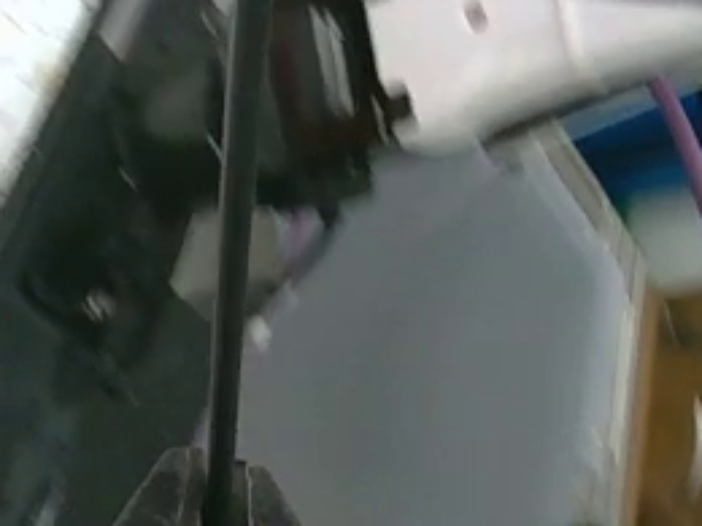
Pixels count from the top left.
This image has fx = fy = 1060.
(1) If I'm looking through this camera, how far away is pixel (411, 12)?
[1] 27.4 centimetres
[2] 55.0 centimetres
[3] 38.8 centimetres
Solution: 3
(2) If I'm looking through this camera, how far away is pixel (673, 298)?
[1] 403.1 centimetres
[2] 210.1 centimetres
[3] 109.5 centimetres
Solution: 2
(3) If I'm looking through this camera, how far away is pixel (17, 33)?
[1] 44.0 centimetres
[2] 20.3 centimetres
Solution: 1
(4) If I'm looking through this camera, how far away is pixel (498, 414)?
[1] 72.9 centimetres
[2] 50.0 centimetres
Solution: 1
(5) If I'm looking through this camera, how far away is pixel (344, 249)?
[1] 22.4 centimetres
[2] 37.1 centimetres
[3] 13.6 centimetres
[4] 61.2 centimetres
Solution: 4
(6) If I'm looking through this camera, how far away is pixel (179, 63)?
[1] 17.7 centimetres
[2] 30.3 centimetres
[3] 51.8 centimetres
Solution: 3
